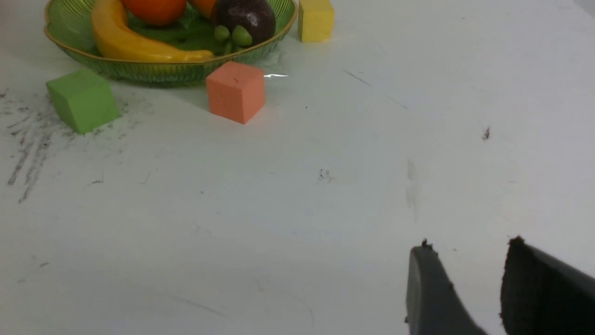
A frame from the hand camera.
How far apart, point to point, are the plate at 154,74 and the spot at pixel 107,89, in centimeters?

about 4.4 centimeters

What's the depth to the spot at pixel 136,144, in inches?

about 13.2 inches

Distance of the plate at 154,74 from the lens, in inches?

about 14.6 inches

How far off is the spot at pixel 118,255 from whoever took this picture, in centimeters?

about 25.8 centimeters

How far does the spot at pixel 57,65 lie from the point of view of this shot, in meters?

about 0.418 meters

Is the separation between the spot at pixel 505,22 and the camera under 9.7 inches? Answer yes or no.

no

